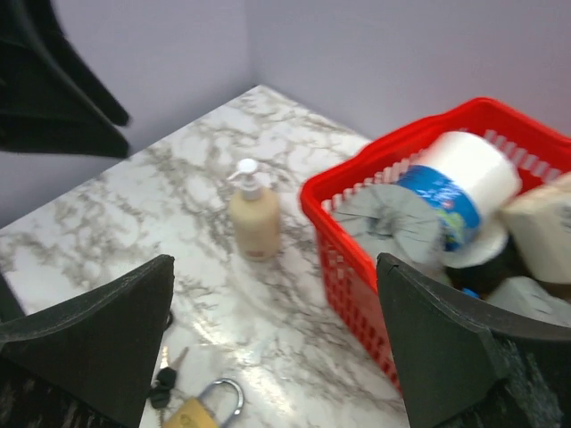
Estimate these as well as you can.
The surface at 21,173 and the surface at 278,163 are 49.5 cm apart.
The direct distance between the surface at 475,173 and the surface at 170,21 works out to 66.6 cm.
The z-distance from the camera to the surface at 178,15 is 72.6 cm.
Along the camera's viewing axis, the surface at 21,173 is 65.7 cm out.
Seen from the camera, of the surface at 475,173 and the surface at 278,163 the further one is the surface at 278,163.
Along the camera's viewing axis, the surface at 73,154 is 23.5 cm out.
